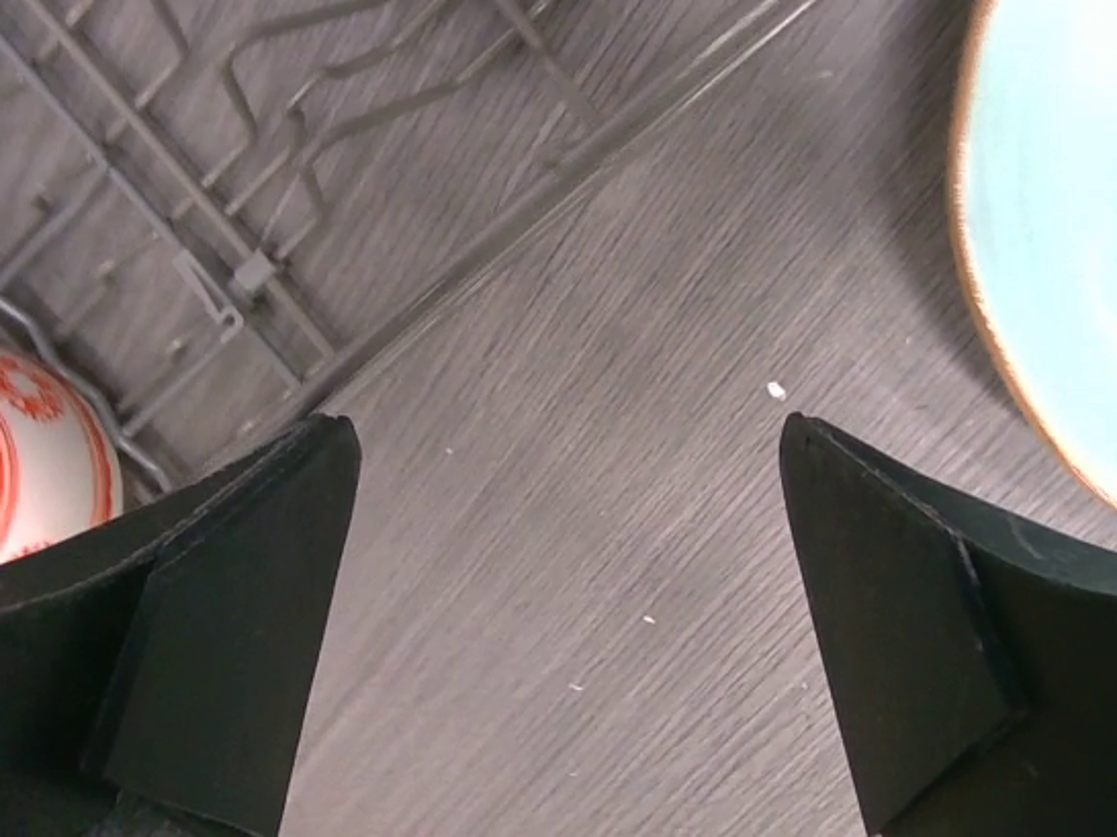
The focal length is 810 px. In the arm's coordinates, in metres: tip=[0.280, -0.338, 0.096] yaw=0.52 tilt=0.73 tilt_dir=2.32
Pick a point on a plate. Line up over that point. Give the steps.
Plate: pixel (1093, 162)
Where the gripper would land: (621, 371)
Gap right in the image ≈ 0.104 m
Gap up in the image ≈ 0.053 m
Image right, in the arm's axes = (cos(yaw), sin(yaw)) = (cos(0.52), sin(0.52)) = (0.868, 0.497)
Image up, in the arm's axes = (-sin(yaw), cos(yaw)) = (-0.497, 0.868)
Move = gap right × image right + gap up × image up = 0.104 × (0.868, 0.497) + 0.053 × (-0.497, 0.868) = (0.064, 0.098) m
Goal = tip + move = (0.280, -0.338) + (0.064, 0.098) = (0.344, -0.240) m
Distance to move = √(0.064² + 0.098²) = 0.117 m
Lined up already (within 0.02 m)? 0.117 ≥ 0.02, so no
